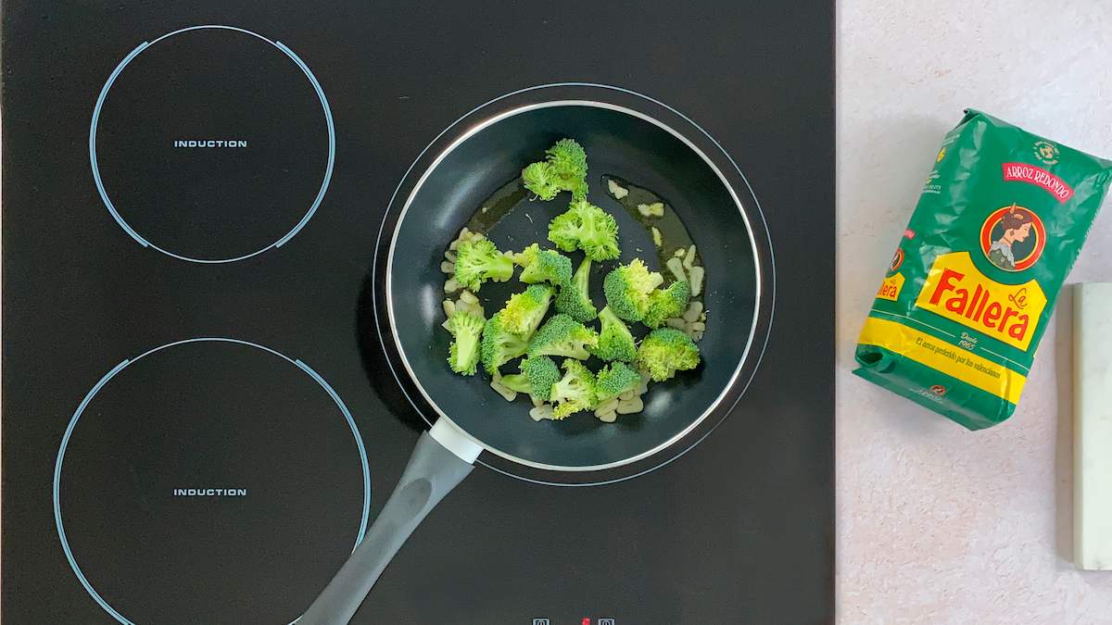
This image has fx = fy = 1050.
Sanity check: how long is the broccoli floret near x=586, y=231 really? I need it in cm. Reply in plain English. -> From one end to the other, the broccoli floret near x=586, y=231 is roughly 4.4 cm.
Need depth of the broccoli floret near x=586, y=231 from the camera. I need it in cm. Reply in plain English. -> The distance between the lens and the broccoli floret near x=586, y=231 is 67.7 cm.
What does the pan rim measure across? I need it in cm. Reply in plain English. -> The true width of the pan rim is 25.1 cm.
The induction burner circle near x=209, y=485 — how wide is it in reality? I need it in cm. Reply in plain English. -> The estimated width of the induction burner circle near x=209, y=485 is 20.2 cm.
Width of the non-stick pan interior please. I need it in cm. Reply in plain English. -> The non-stick pan interior has a width of 24.0 cm.
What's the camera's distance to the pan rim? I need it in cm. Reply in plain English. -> In this image, the depth of the pan rim is roughly 66.9 cm.
